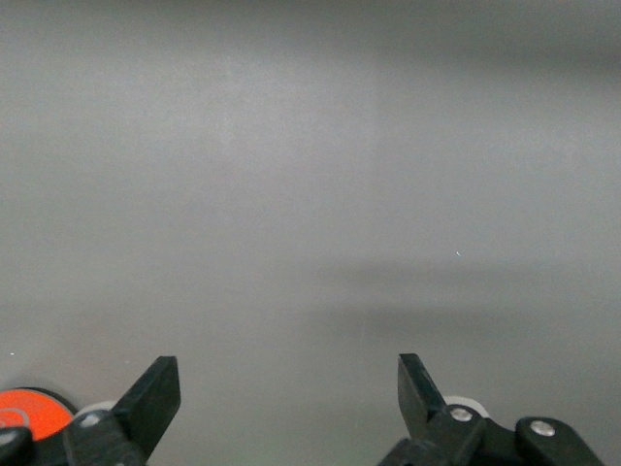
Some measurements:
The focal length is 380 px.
Say the depth of the point at 323,236. Reply in plain English.
Answer:
The depth of the point at 323,236 is 0.561 m.
If you stretched a string from the point at 580,389 straight to the point at 323,236, how long would it be? Reply in plain English.
Answer:
In the real scene, the point at 580,389 and the point at 323,236 are separated by 0.485 m, point to point.
Given 0.9 m, is the point at 520,229 nearer the camera than that?
Answer:
yes
